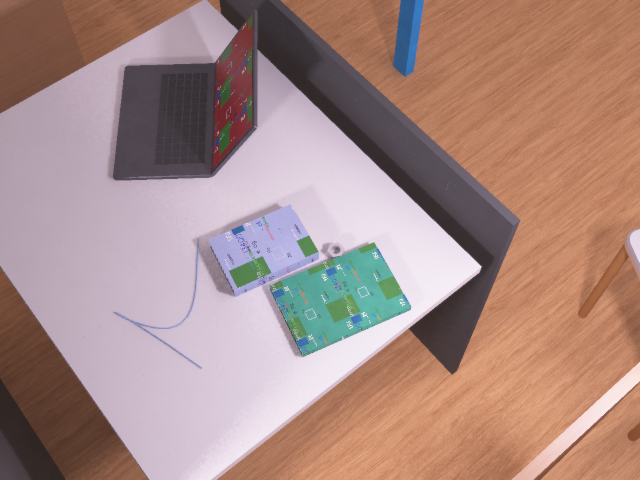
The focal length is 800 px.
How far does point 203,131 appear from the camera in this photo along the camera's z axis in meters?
1.84

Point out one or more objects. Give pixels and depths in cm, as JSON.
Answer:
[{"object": "book", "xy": [339, 298], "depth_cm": 163.0}]

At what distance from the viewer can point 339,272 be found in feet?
5.44

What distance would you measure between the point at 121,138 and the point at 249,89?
1.120 ft

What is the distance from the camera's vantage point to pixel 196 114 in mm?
1868

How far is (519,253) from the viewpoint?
2.52 meters

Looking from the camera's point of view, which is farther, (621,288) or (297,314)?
(621,288)

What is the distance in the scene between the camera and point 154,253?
170.2 cm

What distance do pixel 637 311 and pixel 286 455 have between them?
1137mm

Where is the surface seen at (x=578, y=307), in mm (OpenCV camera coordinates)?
(783, 204, 2429)

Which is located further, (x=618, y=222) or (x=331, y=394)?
(x=618, y=222)

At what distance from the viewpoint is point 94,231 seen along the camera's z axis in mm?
1729

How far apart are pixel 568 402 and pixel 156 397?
127.1 cm

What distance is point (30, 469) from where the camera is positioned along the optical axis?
67.56 inches

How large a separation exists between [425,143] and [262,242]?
0.40m

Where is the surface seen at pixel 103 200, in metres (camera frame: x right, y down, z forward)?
(-0.477, -0.087, 1.767)

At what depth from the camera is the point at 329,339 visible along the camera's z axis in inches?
62.45

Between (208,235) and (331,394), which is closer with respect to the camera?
(208,235)
